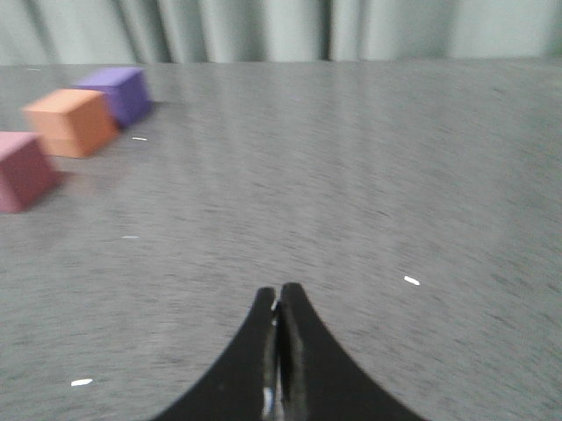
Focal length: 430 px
Operator: what depth is the point at (543,244) at
(in cm)
Robot: 29.7 cm
Operator: what depth is the point at (359,288) at
(in cm)
Robot: 28.9 cm
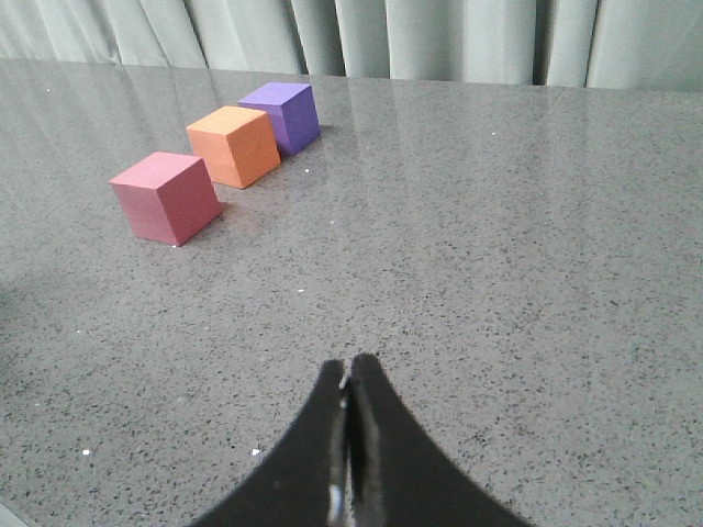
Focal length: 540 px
Operator: what depth is the point at (397,374) at
(in cm)
Robot: 32.5 cm
Operator: what depth is the point at (359,379) at
(in cm)
Robot: 10.1 cm
